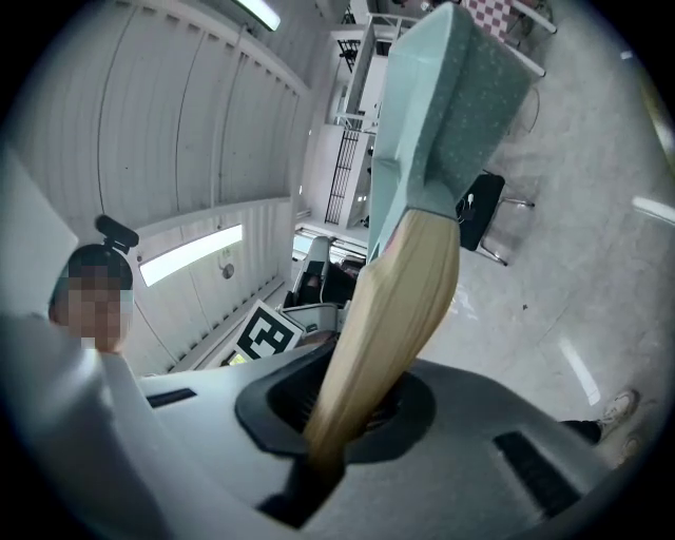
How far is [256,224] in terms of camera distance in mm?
2505

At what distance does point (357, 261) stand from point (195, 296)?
4111 millimetres

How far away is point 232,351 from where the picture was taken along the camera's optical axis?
7.576 ft

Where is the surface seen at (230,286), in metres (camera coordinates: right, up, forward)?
(-1.819, -0.347, 2.337)

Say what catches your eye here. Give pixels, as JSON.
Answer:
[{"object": "pan", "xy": [455, 95]}, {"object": "handle", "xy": [396, 306]}]

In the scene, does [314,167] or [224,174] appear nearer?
[224,174]

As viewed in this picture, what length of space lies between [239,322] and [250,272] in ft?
3.070

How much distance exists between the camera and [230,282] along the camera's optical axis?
7.574 ft

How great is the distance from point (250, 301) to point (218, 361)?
127.2 centimetres

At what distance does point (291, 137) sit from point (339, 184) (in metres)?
4.775

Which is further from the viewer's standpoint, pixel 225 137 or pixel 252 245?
pixel 252 245

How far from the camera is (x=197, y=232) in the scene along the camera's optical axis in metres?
1.489

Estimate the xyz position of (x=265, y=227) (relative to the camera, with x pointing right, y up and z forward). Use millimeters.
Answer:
(-1390, 719, 2773)

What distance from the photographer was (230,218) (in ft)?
6.301

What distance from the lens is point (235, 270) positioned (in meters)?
2.358

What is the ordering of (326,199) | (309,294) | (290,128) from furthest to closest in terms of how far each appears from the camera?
(326,199)
(290,128)
(309,294)

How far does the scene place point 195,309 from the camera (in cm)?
171.3

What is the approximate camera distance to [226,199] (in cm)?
173.6
